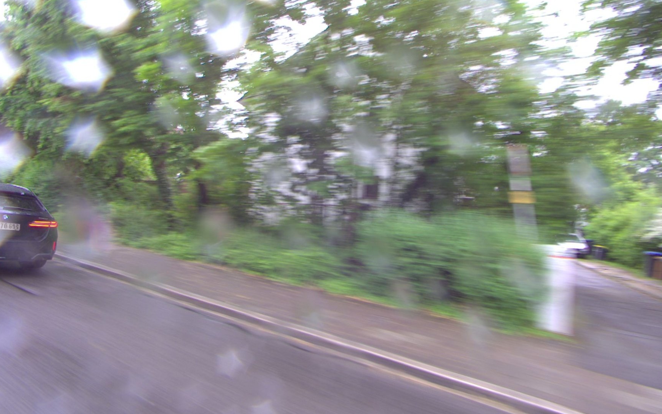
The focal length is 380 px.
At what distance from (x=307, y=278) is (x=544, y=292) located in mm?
4442

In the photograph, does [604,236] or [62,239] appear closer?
[62,239]

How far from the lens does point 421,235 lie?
21.5 ft

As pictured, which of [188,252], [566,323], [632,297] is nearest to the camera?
[566,323]

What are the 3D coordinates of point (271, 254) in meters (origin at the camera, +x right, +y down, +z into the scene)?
(-1.36, 1.05, 8.56)

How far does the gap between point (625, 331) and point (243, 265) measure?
26.9ft

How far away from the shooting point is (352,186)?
955 centimetres

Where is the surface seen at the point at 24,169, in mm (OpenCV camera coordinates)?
(-12342, -1440, 15531)

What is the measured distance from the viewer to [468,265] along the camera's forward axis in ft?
20.6

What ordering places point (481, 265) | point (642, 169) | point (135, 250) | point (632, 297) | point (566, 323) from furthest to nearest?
1. point (642, 169)
2. point (632, 297)
3. point (135, 250)
4. point (566, 323)
5. point (481, 265)

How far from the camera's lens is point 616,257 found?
819 inches

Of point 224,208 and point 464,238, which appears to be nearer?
point 464,238

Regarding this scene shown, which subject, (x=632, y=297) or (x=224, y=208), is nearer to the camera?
(x=632, y=297)

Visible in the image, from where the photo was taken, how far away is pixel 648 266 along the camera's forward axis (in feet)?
51.5

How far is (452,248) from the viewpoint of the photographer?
6399mm

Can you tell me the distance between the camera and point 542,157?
9.65 metres

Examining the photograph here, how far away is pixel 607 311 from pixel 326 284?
7300 mm

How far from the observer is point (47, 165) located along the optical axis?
15098 millimetres

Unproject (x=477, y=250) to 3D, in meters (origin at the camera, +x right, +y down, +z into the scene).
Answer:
(2.43, 0.70, 6.14)

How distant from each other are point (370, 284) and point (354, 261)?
1.56 m

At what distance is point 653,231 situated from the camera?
55.2 feet

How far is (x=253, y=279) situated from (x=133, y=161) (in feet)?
46.1

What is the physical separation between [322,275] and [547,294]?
437 cm
